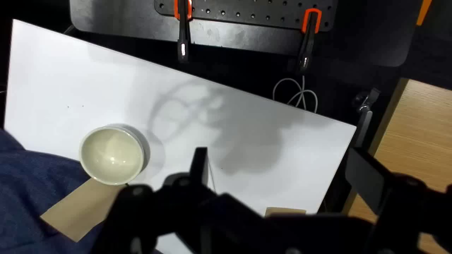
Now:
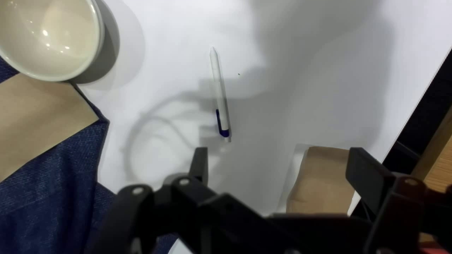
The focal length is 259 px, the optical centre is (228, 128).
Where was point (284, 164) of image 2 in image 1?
hidden
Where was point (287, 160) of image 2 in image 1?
hidden
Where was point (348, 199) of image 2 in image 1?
hidden
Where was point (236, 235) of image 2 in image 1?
on the gripper
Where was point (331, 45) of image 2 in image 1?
[271, 149]
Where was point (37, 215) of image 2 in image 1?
out of view
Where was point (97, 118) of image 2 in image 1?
hidden
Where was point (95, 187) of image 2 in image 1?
hidden
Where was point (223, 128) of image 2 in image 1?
hidden
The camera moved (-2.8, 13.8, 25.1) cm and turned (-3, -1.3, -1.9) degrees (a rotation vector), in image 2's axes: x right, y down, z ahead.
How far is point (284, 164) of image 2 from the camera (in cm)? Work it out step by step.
Match in image 1: hidden, so can't triangulate
Depth by eye ~ 43.1 cm
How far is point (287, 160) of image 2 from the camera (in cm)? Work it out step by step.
Match in image 1: hidden, so can't triangulate
Depth by eye ~ 42.8 cm
